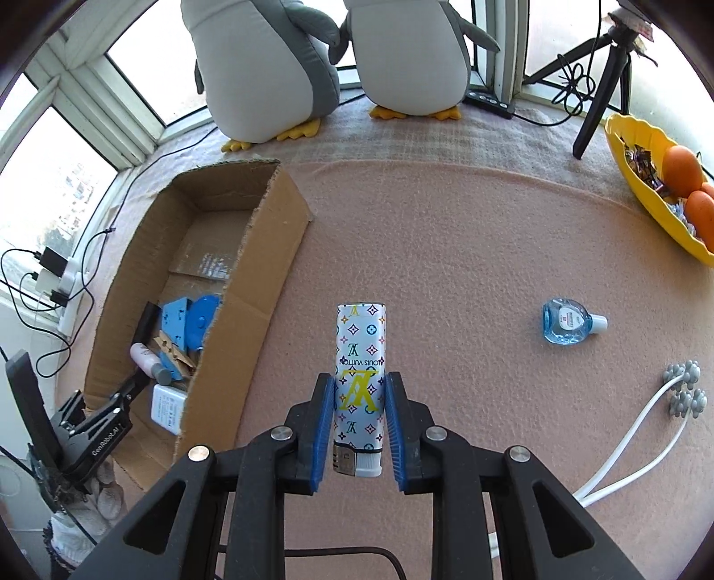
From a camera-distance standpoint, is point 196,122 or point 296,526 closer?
point 296,526

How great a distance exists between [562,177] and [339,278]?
9.50 inches

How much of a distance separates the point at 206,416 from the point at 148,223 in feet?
0.695

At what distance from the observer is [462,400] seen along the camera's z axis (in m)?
0.158

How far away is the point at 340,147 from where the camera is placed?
0.258 meters

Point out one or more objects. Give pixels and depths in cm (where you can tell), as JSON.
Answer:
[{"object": "small blue bottle", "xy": [567, 321], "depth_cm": 14.0}, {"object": "white patterned lighter", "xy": [360, 339], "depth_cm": 11.7}, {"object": "white cable", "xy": [634, 428]}, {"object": "yellow dish", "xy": [661, 222]}, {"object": "cardboard box", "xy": [250, 321], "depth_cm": 17.2}, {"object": "tripod", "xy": [602, 80]}]

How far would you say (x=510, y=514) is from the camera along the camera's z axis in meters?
0.047

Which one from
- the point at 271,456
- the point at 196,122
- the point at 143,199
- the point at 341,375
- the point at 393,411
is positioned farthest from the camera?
the point at 196,122

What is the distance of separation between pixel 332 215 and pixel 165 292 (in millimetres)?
195

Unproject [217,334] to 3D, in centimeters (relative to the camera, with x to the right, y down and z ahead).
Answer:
(-8.0, 1.4, 14.2)

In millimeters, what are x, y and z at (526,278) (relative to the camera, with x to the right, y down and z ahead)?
(121, -23, 172)

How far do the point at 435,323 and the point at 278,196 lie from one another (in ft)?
0.446

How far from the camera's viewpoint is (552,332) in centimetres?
14.5

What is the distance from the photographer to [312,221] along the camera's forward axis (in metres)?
0.227

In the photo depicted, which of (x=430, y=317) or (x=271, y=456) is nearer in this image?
(x=271, y=456)

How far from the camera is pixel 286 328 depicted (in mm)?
200

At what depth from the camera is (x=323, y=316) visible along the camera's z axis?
197mm

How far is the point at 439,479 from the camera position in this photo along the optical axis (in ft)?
0.199
